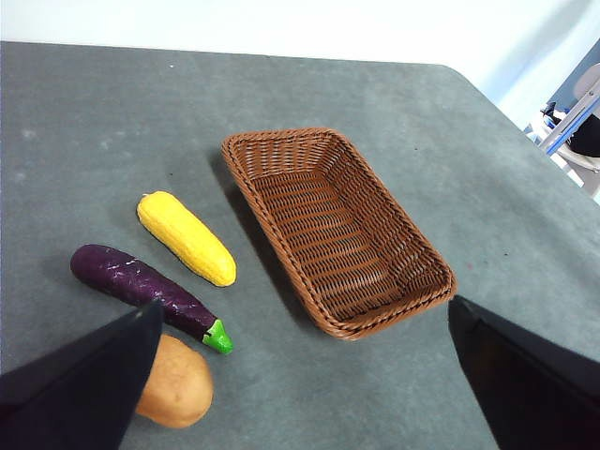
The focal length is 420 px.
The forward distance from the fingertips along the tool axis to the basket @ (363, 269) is thirty-seven centimetres.
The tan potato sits twenty-four centimetres from the gripper's fingertips.
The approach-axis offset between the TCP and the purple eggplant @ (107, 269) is twenty-four centimetres.
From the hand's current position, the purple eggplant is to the left.
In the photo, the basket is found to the right of the gripper.
